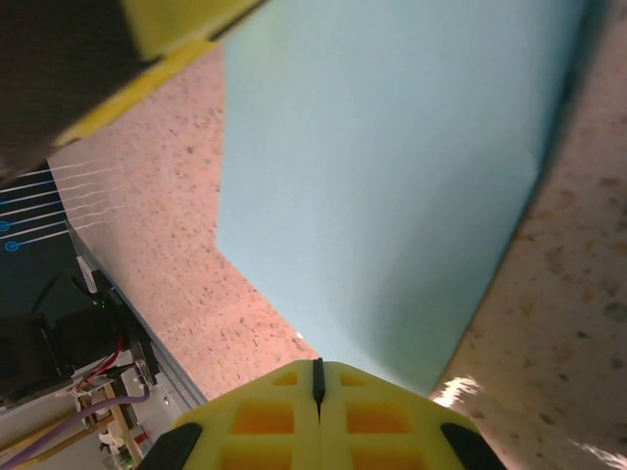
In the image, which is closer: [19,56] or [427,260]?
[19,56]

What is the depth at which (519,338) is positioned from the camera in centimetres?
7.0

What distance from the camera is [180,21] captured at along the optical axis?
64mm

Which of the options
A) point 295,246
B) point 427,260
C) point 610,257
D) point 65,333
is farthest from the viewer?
point 65,333

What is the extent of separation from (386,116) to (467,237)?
1.13 inches

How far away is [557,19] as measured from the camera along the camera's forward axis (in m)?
0.050

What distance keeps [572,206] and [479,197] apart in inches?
0.57

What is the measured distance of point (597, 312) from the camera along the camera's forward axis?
5.8cm

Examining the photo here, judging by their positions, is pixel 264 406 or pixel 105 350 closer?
pixel 264 406

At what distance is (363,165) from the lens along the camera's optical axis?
0.281ft

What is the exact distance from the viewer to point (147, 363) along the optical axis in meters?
0.401

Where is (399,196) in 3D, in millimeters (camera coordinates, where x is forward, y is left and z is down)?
(81, -18, -9)

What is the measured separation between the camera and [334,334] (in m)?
0.118

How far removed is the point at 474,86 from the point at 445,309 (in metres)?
0.045

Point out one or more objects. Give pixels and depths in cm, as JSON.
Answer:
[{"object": "paper", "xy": [392, 176], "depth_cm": 8.1}]

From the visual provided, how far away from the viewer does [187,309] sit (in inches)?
9.46

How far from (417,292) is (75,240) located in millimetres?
705

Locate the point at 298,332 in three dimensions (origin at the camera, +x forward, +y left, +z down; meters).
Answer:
(0.136, 0.006, 0.033)
